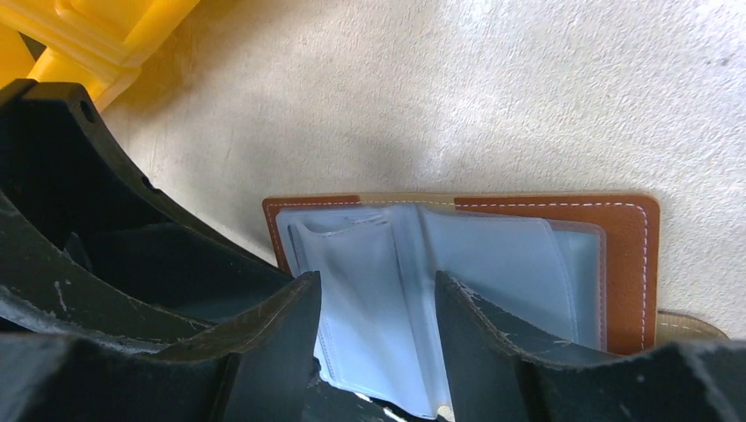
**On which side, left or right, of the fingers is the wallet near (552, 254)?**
right

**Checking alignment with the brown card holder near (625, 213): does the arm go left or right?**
right

